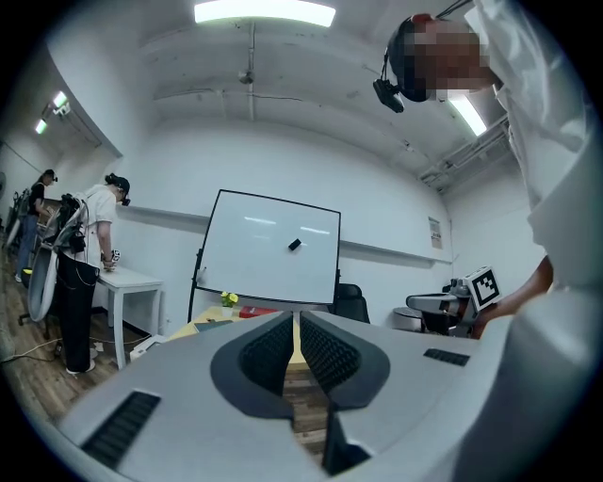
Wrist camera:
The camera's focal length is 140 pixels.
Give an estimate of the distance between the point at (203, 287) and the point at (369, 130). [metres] roughly 2.781 m
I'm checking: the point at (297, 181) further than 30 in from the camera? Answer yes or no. yes
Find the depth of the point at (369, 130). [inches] roughly 65.0 in
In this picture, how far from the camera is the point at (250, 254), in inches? roughly 45.3 in
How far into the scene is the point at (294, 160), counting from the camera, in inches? roughly 65.4 in
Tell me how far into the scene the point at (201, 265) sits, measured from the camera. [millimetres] roughly 1041 mm
